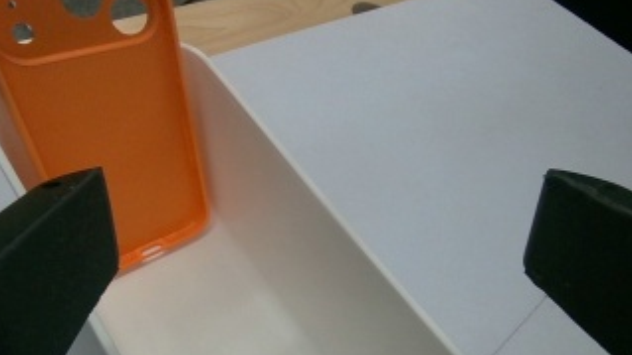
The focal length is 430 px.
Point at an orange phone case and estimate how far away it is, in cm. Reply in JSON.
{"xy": [105, 114], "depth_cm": 19.4}
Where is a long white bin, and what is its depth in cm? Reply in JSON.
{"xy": [290, 312], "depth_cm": 23.2}
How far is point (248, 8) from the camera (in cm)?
43.2
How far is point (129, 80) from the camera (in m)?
0.194
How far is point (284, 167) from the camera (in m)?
0.179
